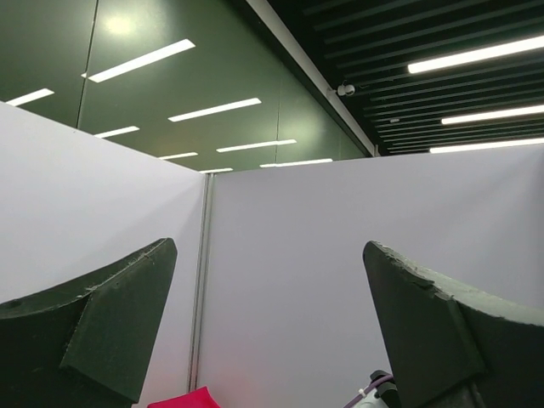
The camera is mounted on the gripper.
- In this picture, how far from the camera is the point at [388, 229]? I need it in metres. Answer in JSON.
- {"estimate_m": 0.910}
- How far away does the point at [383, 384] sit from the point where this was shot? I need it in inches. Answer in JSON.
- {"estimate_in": 21.0}
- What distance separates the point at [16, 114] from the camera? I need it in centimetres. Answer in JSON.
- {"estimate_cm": 73.9}
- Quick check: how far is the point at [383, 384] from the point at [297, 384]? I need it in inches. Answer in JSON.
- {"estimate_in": 19.2}
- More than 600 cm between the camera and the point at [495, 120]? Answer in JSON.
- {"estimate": false}
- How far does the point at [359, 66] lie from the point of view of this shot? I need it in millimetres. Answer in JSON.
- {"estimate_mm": 2821}
